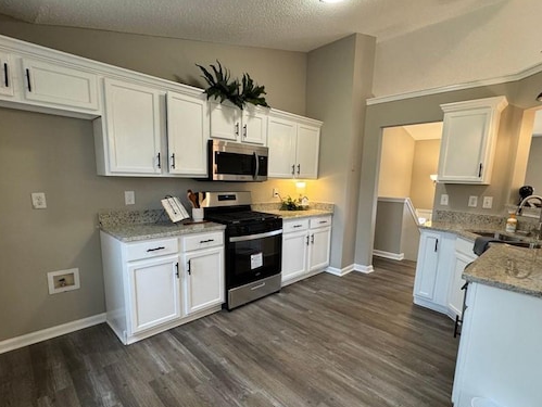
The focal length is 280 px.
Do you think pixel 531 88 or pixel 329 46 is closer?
pixel 531 88

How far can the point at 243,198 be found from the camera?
3.49 metres

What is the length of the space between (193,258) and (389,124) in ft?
10.2

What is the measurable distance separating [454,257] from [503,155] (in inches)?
49.5

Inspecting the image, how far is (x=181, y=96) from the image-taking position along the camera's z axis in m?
2.73

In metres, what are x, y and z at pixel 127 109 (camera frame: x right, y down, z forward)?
(-1.19, -0.77, 2.43)

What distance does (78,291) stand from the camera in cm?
252

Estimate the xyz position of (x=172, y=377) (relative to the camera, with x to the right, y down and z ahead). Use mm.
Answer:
(-693, 1233, 1895)

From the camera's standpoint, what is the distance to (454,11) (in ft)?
10.8

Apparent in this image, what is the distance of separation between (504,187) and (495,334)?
2334 millimetres

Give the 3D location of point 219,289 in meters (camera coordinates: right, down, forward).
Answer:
(-0.51, 0.89, 2.78)

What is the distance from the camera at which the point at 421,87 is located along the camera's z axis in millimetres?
3765

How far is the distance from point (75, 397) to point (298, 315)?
1.86 m

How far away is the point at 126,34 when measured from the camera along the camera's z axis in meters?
2.73

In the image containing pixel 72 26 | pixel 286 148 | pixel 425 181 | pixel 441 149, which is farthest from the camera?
pixel 425 181

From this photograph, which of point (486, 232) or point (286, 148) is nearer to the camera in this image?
point (486, 232)

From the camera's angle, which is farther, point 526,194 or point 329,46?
point 329,46

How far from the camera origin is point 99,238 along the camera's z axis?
260 cm

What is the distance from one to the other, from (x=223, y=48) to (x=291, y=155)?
149 cm

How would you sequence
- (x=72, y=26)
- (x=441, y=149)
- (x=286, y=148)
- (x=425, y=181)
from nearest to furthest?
(x=72, y=26) → (x=441, y=149) → (x=286, y=148) → (x=425, y=181)

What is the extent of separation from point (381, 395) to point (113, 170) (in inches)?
103

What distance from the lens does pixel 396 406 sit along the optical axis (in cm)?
162

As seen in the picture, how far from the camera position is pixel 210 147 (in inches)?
116
